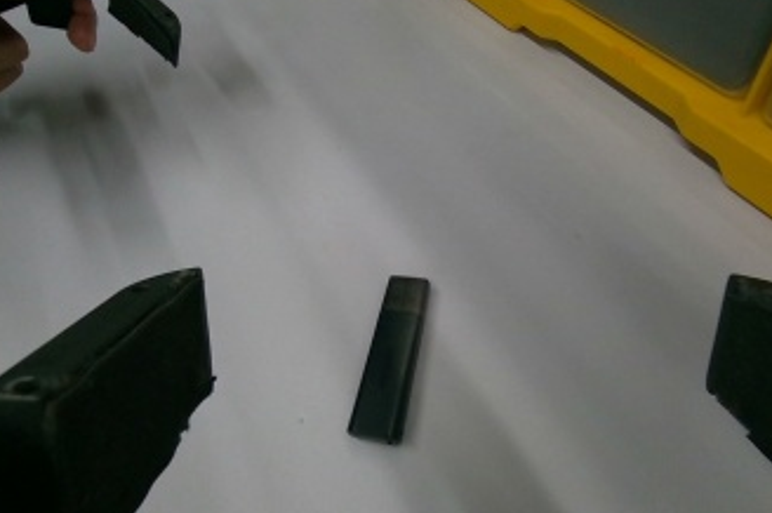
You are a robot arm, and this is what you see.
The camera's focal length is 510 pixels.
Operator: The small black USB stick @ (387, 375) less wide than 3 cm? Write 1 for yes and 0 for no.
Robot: 1
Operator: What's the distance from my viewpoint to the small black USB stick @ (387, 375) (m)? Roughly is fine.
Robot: 0.18 m
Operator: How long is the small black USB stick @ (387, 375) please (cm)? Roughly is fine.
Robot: 6 cm
